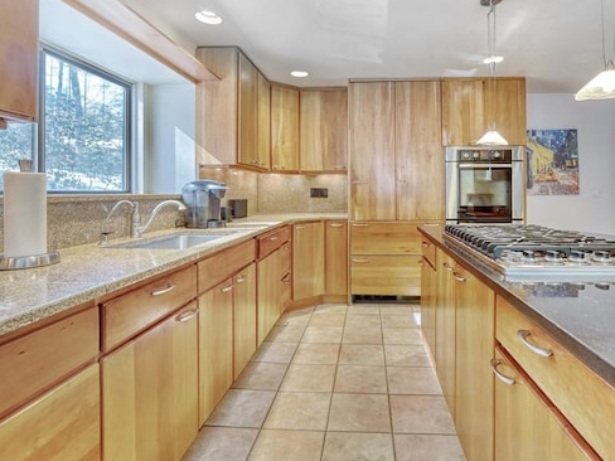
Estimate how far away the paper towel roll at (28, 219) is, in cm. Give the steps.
Edge pixels: (25, 172), (25, 256)
True size ≈ 27.0 cm
Size in pixels = 256 − 172 = 84 px
Focal length ≈ 340 px
Depth = focal length × true size ÷ size in pixels = 340 × 27.0 ÷ 84 = 109.3 cm
